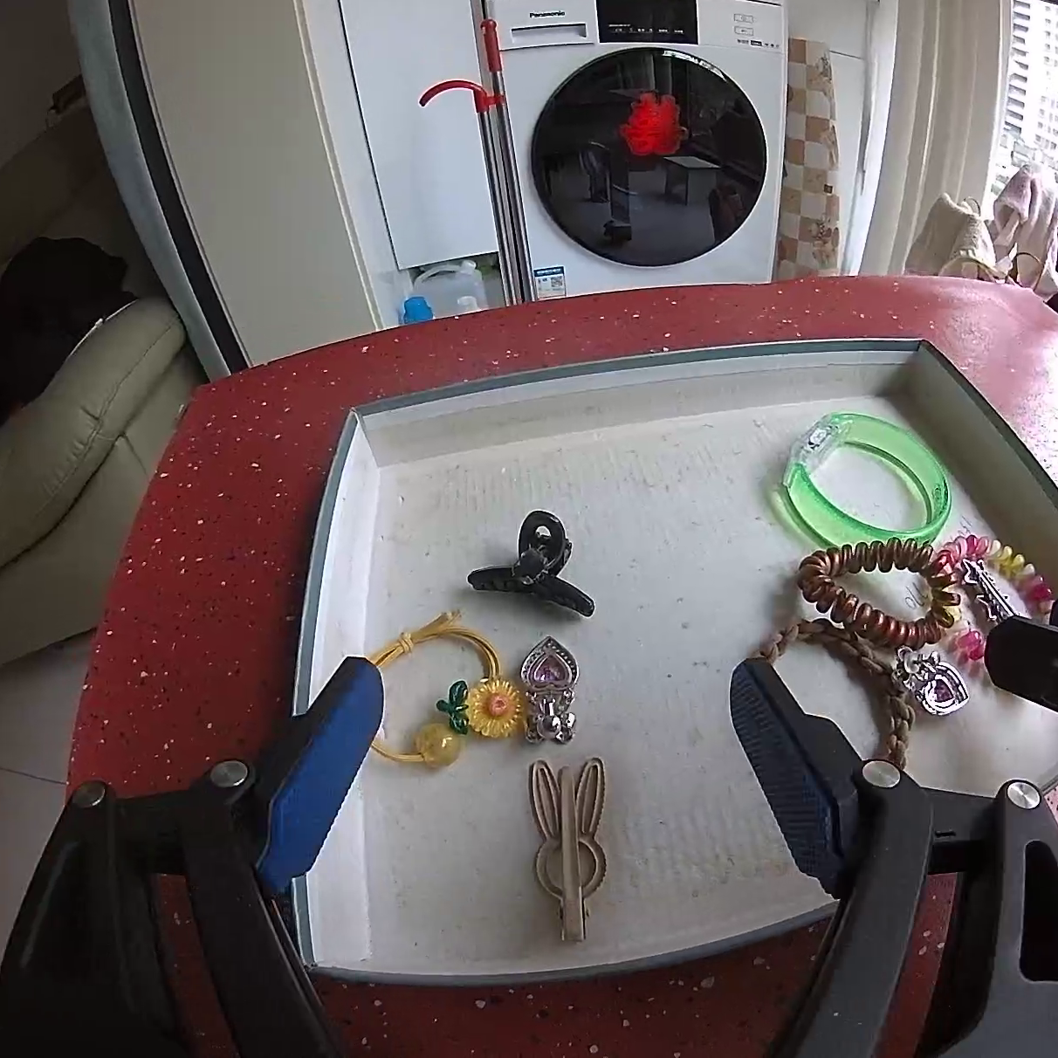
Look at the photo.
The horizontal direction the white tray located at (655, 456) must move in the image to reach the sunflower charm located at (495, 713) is left.
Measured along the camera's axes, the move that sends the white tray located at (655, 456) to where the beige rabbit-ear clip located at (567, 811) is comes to 4 centimeters left, 11 centimeters down and 9 centimeters back.
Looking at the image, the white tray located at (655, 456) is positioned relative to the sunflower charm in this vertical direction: up.
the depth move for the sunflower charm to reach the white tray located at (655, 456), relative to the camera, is farther
